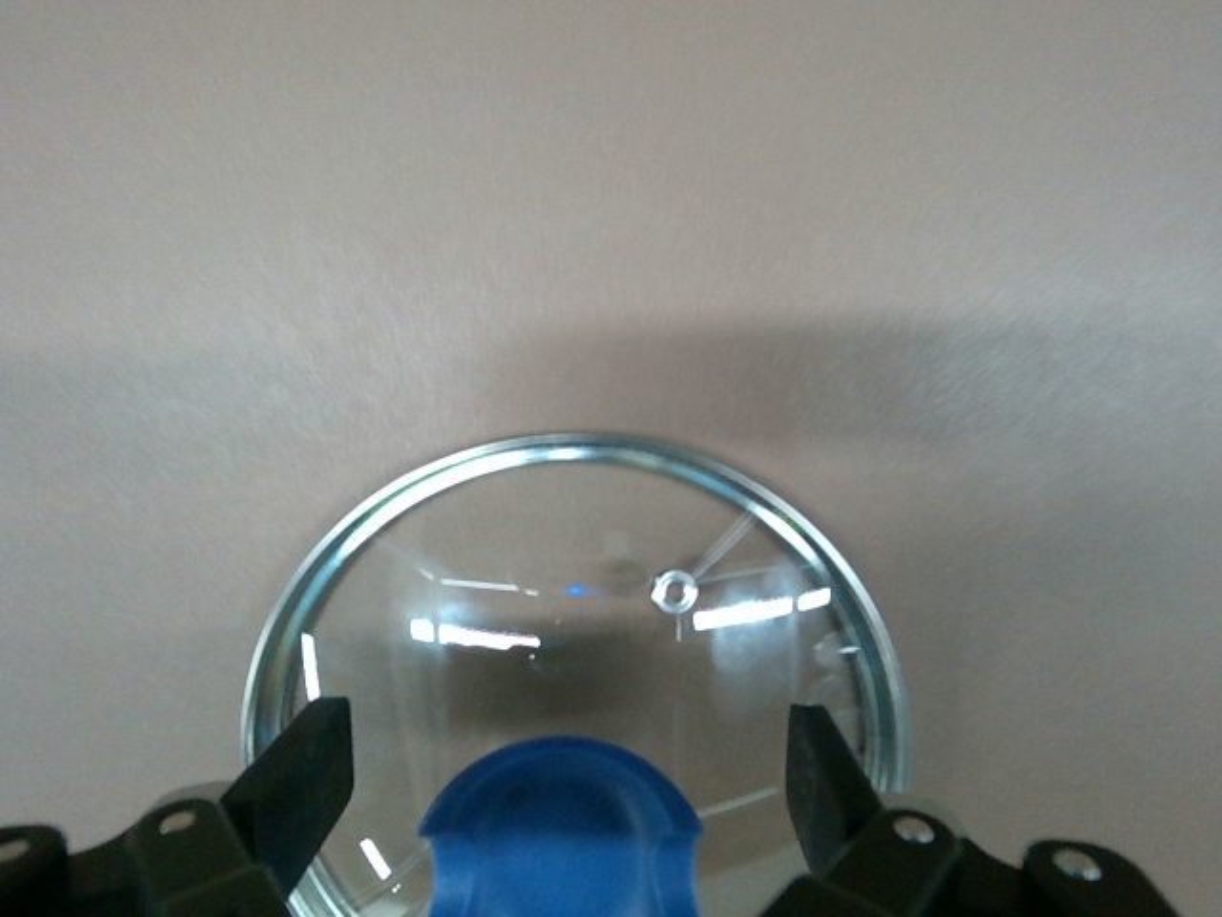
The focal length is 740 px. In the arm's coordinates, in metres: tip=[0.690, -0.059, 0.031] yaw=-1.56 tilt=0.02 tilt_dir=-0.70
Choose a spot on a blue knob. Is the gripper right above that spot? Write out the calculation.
Blue knob: at (564, 849)
Going straight down, the gripper lands at: (570, 746)
Error right in the picture: about 0.000 m
Error up in the picture: about -0.006 m
Picture right, in the arm's axes = (cos(yaw), sin(yaw)) = (cos(-1.56), sin(-1.56)) = (0.011, -1.000)
Picture up, in the arm's axes = (-sin(yaw), cos(yaw)) = (1.000, 0.011)
Move = error right * picture right + error up * picture up = 0.000 * (0.011, -1.000) + (-0.006) * (1.000, 0.011) = (-0.006, 0.000) m
Goal = tip + move = (0.690, -0.059) + (-0.006, 0.000) = (0.684, -0.059) m
Distance to move = sqrt((-0.006)^2 + 0.000^2) = 0.006 m
Lined up (within 0.02 m)? 0.006 < 0.02, so yes
